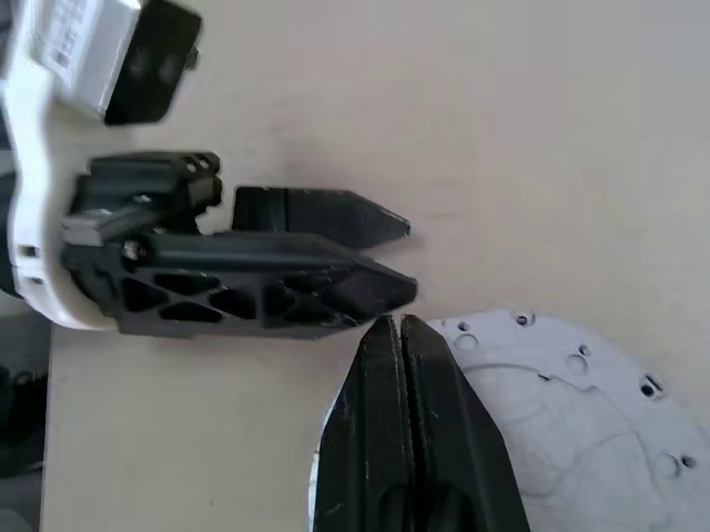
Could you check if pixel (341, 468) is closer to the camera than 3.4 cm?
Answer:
No.
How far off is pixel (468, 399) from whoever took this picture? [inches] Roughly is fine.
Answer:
3 in.
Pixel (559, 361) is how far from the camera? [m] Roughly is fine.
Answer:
0.10 m.
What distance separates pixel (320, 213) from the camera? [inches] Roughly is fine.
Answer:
7 in.
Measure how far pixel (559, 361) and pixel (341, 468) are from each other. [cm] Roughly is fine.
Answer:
6 cm.
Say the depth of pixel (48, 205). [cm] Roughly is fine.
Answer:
12 cm.
